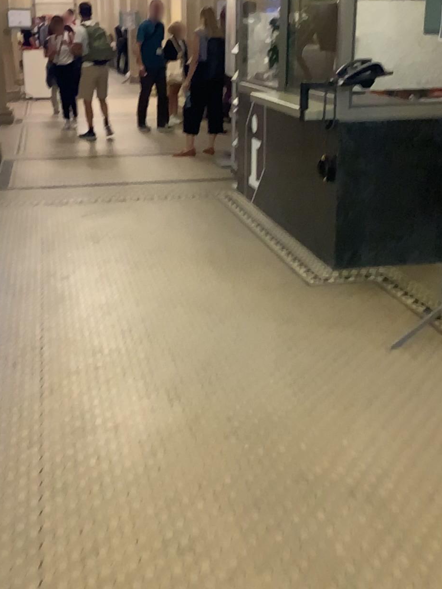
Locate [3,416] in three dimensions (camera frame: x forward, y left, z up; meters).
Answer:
(2.96, 0.84, -0.47)

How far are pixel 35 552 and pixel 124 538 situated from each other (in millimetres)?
257

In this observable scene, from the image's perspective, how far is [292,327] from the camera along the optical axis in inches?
151

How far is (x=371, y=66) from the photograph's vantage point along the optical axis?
4.41 meters

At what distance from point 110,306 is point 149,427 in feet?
4.20

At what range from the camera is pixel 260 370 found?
3.38m

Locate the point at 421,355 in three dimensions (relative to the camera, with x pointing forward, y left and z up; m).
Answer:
(3.53, -0.90, -0.27)

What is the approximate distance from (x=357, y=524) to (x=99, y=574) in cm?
78

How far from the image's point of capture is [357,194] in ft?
15.3

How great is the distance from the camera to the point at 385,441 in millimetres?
2835

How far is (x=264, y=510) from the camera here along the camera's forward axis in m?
2.45

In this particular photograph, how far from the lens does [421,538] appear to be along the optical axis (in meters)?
2.34

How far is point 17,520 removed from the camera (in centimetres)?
237

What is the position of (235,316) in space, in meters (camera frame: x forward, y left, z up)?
(3.96, -0.07, -0.11)

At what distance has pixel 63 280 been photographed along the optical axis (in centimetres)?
441

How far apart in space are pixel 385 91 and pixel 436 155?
1.67 feet
